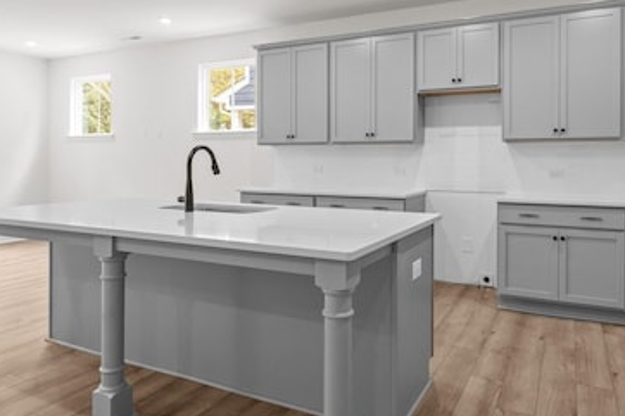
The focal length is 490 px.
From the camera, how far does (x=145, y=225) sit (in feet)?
7.69

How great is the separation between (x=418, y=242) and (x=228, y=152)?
403 cm

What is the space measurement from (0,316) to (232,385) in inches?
90.9

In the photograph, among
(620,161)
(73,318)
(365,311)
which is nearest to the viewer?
(365,311)

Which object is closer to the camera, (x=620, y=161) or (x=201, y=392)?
(x=201, y=392)

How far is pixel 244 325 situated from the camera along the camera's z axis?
2.55 m

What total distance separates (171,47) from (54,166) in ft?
9.43

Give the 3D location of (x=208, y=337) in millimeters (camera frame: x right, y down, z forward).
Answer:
(-535, 668, 2702)

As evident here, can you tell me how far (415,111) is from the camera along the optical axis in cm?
446

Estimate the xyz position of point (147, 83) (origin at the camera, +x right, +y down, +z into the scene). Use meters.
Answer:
(-2.19, -1.70, 6.63)

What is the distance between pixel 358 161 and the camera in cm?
515

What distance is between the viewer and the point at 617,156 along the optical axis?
386cm

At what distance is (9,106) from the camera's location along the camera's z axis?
720cm

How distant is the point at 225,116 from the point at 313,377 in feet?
14.2

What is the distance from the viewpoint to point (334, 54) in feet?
15.8

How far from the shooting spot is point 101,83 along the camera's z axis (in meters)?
7.20

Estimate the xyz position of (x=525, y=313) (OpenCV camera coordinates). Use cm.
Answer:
(170, 82, 383)

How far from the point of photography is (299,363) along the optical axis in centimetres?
242

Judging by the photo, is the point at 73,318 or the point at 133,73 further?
the point at 133,73

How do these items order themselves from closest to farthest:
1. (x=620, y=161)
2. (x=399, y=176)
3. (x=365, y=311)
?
(x=365, y=311), (x=620, y=161), (x=399, y=176)

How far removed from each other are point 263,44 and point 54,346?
351cm

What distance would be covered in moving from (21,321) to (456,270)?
142 inches

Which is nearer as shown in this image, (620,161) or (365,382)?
(365,382)
